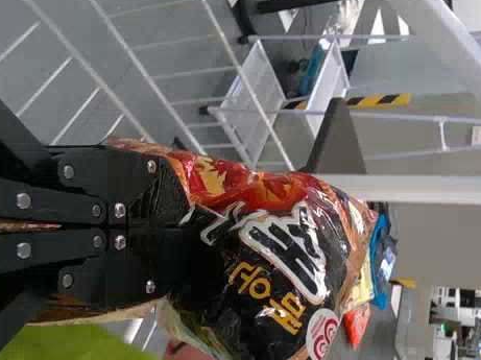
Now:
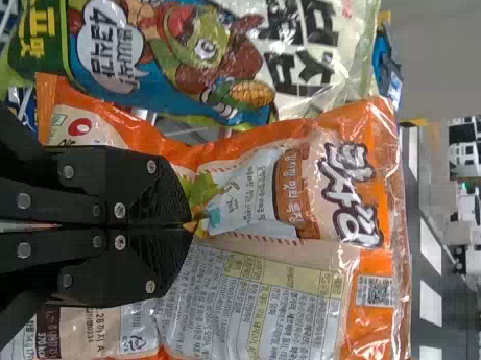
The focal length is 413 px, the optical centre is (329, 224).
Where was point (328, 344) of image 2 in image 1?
out of view
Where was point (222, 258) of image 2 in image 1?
out of view
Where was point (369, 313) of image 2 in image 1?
out of view
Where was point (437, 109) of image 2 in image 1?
[426, 273]
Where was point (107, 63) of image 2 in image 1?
out of view
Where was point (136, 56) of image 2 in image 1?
out of view
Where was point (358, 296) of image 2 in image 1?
out of view
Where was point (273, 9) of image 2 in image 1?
out of view
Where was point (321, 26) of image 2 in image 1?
out of view
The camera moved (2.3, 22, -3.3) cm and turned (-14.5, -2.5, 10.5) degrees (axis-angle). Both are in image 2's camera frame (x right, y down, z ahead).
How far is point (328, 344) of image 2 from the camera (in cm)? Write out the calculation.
Same point in image 1: out of view, so can't triangulate
Estimated depth ≈ 16.6 cm
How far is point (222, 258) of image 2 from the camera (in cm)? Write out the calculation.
Same point in image 1: out of view, so can't triangulate
Estimated depth ≈ 16.9 cm
